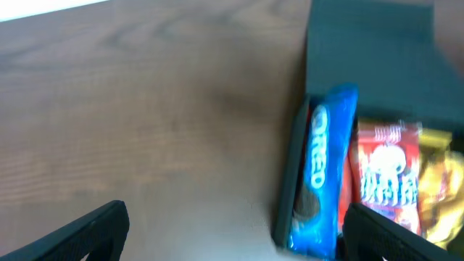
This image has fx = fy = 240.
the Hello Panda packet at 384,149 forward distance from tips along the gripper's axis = 15 cm.
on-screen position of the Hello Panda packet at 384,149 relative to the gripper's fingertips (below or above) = Above.
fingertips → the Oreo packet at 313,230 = 16 cm.
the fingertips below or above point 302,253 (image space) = Above.
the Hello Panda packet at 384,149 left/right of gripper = Right.
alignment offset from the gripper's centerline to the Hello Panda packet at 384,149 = Right by 17 cm; down by 6 cm.
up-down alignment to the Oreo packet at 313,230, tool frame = Down by 11 cm.
